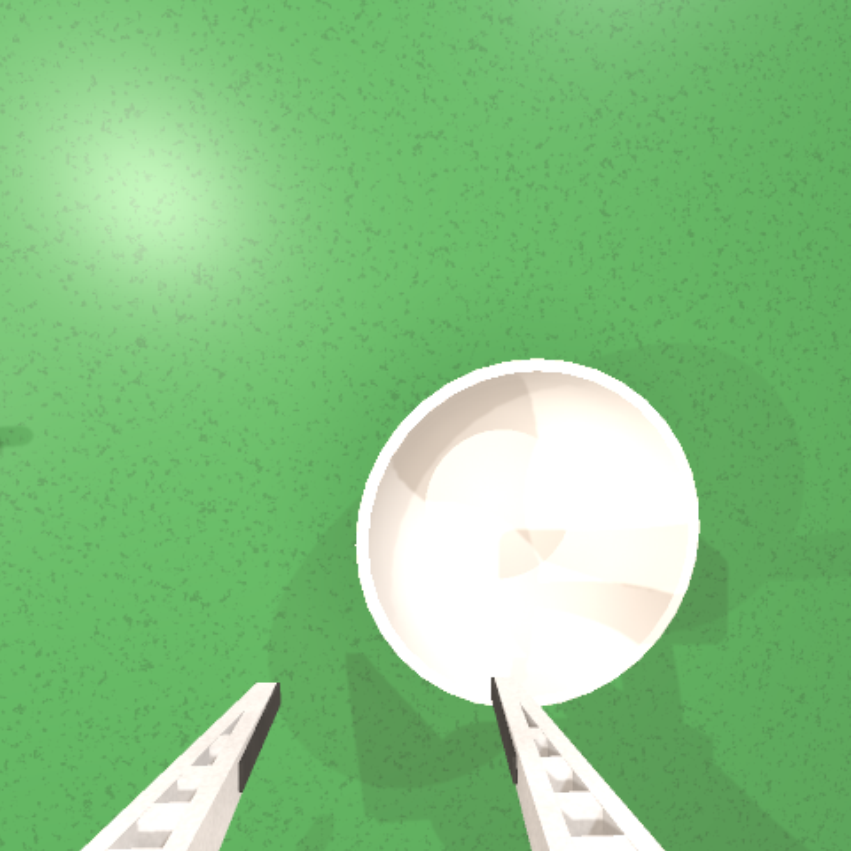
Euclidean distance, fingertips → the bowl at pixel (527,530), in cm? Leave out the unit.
7

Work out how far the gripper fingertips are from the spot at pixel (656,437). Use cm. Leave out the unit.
9

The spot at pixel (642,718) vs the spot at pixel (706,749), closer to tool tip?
spot at pixel (642,718)

